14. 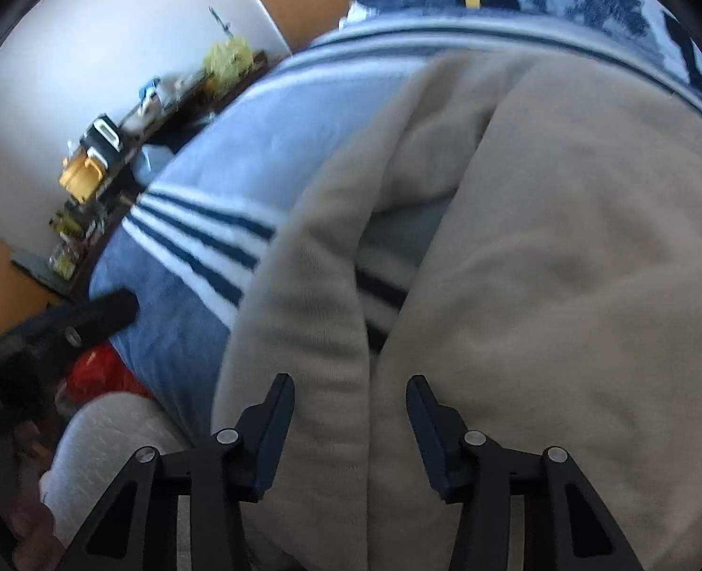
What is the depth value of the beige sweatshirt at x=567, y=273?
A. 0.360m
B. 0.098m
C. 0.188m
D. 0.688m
B. 0.098m
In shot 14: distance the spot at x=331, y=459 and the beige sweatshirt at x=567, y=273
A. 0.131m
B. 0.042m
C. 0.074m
A. 0.131m
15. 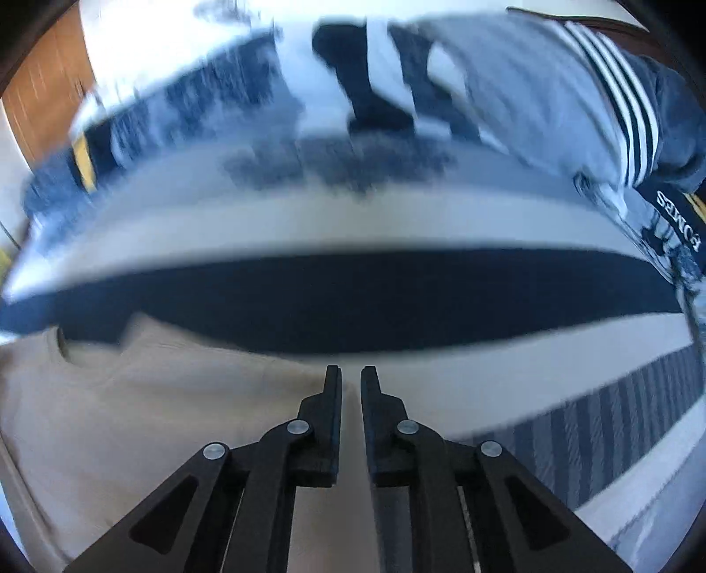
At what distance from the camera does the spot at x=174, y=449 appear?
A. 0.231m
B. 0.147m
B. 0.147m
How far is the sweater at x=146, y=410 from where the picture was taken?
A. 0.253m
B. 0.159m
B. 0.159m
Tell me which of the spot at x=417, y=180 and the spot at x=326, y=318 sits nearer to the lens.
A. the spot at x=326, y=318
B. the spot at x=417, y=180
A. the spot at x=326, y=318
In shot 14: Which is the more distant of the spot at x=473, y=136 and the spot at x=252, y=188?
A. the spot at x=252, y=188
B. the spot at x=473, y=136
A. the spot at x=252, y=188
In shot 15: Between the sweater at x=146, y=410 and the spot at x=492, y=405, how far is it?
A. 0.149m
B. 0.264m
B. 0.264m
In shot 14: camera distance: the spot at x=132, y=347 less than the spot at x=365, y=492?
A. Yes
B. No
B. No
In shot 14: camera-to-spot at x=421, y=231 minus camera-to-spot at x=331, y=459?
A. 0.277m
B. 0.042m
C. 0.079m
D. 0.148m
B. 0.042m
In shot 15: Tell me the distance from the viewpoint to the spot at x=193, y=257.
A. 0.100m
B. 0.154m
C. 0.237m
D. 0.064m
C. 0.237m
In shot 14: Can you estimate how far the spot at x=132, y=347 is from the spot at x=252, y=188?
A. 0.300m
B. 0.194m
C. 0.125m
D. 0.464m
B. 0.194m
